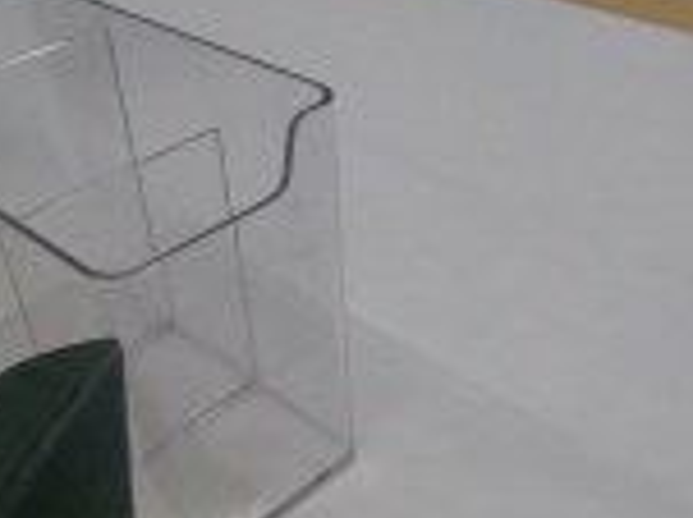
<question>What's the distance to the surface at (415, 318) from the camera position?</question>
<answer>approx. 12.1 in</answer>
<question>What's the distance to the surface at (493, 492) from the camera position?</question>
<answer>approx. 9.7 in</answer>
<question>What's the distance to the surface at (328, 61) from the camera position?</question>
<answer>approx. 18.9 in</answer>
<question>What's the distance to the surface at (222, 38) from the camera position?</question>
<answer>approx. 20.0 in</answer>
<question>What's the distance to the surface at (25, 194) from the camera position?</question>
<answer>approx. 10.3 in</answer>
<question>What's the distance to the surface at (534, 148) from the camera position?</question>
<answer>approx. 15.6 in</answer>
